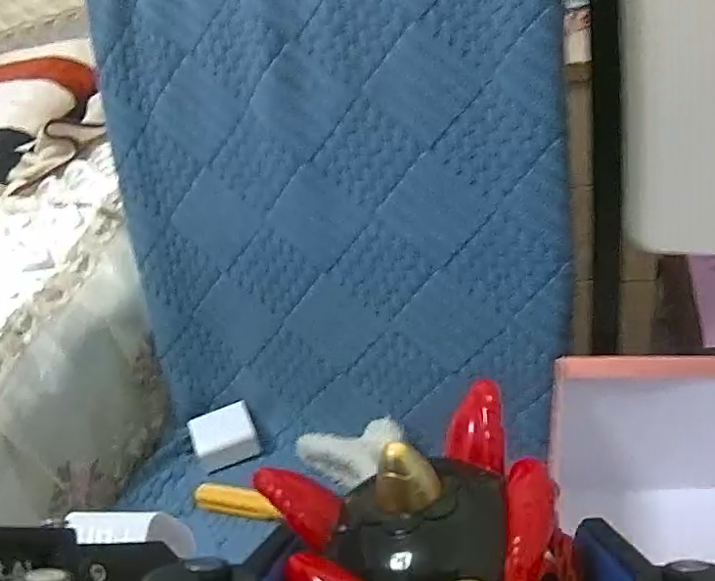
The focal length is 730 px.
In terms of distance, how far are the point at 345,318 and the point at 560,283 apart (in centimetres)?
16.4

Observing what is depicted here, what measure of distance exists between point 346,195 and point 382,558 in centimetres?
39.3

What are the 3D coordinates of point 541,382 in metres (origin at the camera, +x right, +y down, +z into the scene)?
(0.130, 0.065, 0.492)

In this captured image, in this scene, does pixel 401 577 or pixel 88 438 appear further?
pixel 88 438

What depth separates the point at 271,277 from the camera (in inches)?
21.22

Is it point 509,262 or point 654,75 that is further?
point 509,262

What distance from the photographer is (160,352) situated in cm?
59.3

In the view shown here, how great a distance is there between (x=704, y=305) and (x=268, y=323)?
0.75m

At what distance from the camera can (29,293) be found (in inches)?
20.88

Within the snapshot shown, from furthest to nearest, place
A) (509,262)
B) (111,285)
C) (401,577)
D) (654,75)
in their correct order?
(111,285) > (509,262) > (654,75) > (401,577)

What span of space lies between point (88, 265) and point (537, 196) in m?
0.37

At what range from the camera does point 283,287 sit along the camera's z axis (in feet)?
1.76

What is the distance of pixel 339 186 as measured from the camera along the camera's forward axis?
1.593 ft

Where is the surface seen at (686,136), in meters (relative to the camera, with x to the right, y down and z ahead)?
(0.192, -0.096, 0.387)

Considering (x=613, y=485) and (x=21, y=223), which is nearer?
(x=613, y=485)

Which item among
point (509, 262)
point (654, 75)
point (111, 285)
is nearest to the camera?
point (654, 75)

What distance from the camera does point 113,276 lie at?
23.14 inches

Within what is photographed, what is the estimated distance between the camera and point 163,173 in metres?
0.53

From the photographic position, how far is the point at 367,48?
17.08 inches

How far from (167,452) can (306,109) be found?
313mm

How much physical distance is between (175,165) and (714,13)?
1.255 feet

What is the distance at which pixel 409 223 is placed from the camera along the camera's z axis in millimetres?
478

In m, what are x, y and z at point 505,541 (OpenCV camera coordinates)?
(0.024, 0.041, 0.110)
